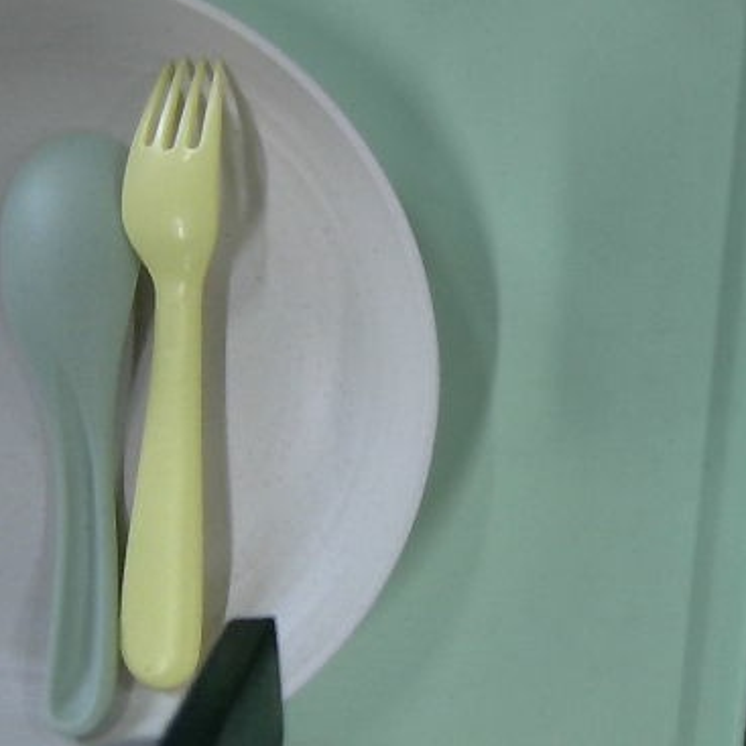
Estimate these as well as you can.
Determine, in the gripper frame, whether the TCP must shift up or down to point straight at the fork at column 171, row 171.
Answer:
It's up.
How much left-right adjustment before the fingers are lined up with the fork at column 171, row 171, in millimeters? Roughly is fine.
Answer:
From here, 90mm left.
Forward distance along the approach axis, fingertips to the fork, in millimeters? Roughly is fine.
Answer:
Still 76mm.
